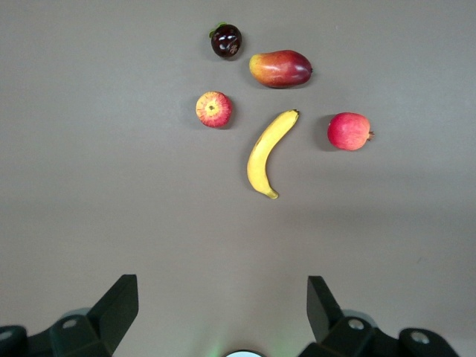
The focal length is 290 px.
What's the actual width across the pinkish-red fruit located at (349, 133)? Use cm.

9.2cm

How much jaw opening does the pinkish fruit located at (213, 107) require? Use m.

0.070m

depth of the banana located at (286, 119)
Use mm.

583mm

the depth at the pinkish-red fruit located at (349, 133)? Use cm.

54.3cm

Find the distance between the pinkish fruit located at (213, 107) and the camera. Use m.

0.560m

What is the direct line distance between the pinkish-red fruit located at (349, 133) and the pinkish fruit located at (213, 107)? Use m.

0.265m

